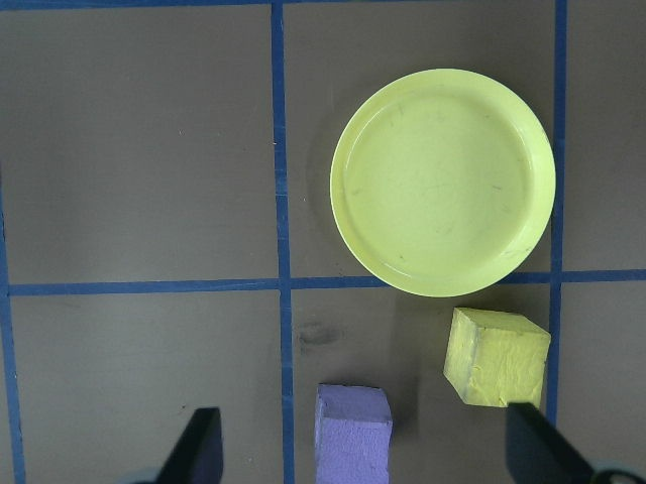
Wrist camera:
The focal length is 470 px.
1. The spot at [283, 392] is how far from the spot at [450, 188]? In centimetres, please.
23.0
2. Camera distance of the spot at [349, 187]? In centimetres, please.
39.2
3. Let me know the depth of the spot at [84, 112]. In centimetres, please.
38.6
